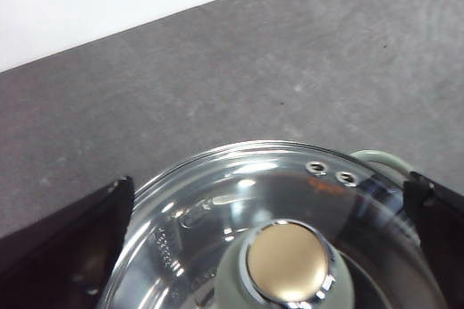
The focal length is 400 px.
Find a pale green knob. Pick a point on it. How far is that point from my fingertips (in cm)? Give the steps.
Where the fingertips would meet: pixel (270, 186), depth ~ 13.3 cm
Pale green knob: pixel (286, 264), depth ~ 19.8 cm
Ahead = object depth - fingertip depth = 19.8 - 13.3 = 6.5 cm
Right of the fingertips ~ 0.8 cm
Down from the fingertips ~ 5.1 cm
Total distance = sqrt(ahead**2 + right**2 + down**2) = sqrt(6.5**2 + 0.8**2 + 5.1**2) = 8.3 cm
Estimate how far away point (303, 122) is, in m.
0.54
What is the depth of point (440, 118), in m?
0.55
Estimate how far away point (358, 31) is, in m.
0.70
